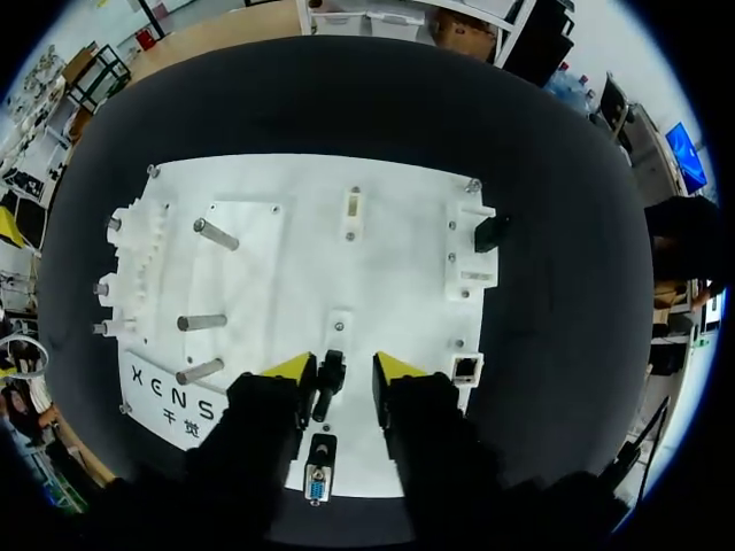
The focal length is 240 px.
(1) Which one's nearer, point 318,170 or the black block at 492,231?
Solution: the black block at 492,231
(2) What is the depth value of point 438,79?
Solution: roughly 7 inches
(3) Taking depth into account, what's the distance between the small square socket at 466,370 and the black block at 492,231?
Solution: roughly 3 inches
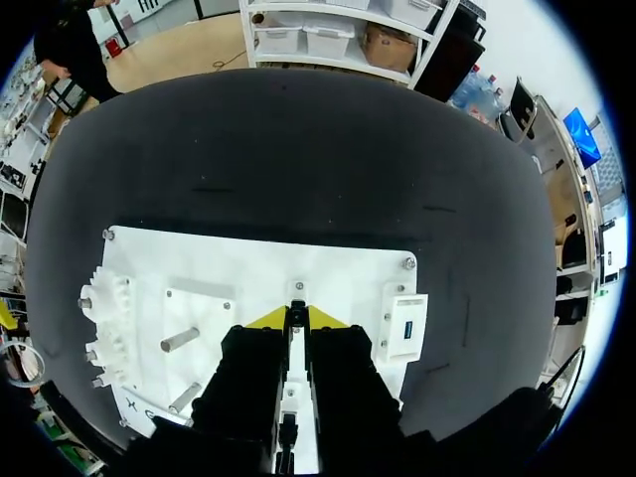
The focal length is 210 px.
(4) What is the depth value of point 382,128?
Solution: roughly 8 inches
(5) Taking depth into account, what's the distance between point 165,295 and point 277,205?
Solution: roughly 5 inches
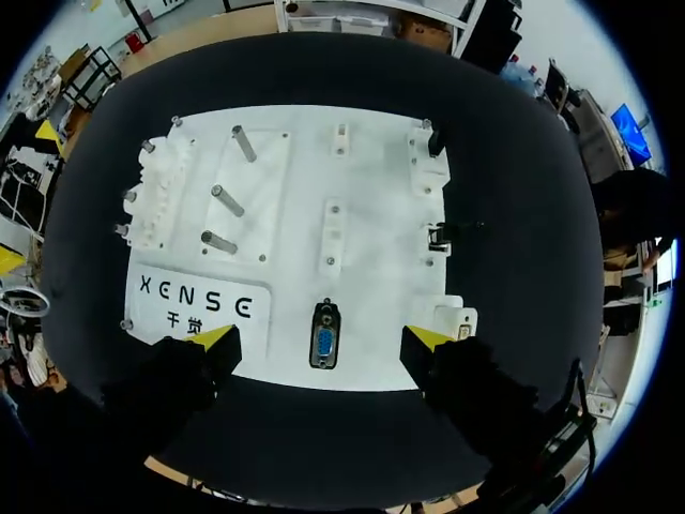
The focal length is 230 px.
(6) What is the depth value of point 279,410?
Solution: roughly 6 inches
(7) Taking depth into account, what's the distance between the multi-pin plug at 323,341 and point 151,164?
Solution: roughly 9 inches
